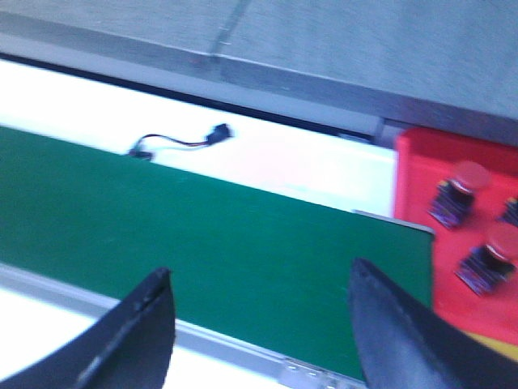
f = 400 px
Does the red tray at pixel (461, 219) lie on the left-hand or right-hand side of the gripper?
right
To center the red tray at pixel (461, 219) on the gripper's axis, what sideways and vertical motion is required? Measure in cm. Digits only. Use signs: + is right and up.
22.5, -12.3
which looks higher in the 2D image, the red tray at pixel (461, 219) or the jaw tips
the red tray at pixel (461, 219)
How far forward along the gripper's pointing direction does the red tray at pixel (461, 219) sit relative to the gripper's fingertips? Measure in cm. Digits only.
31.2
